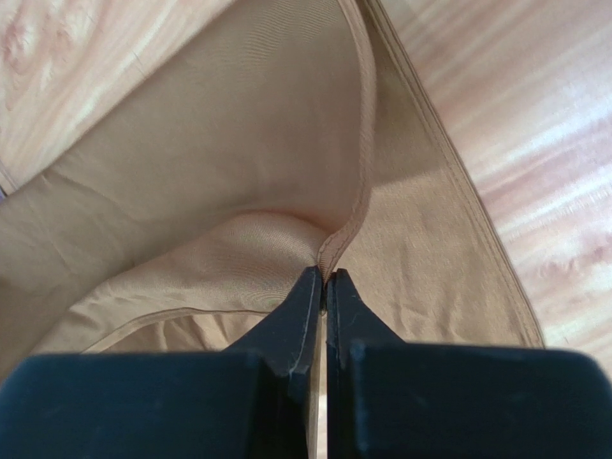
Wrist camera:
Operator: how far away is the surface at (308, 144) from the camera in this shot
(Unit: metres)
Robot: 0.249 m.
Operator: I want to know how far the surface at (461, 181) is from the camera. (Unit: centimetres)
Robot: 22.2 cm.
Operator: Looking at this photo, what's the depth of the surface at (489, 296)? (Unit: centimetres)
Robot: 23.8 cm.
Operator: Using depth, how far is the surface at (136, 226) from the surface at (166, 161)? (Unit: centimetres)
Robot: 6.9 cm.
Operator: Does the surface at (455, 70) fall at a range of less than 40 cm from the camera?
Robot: Yes.
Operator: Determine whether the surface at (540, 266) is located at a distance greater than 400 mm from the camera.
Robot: No.
